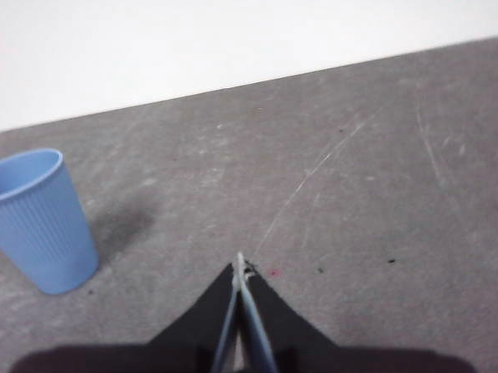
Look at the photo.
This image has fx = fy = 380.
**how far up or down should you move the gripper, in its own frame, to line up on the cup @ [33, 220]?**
down: 4.4 cm

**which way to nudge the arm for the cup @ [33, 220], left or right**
left

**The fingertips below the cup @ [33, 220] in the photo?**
yes

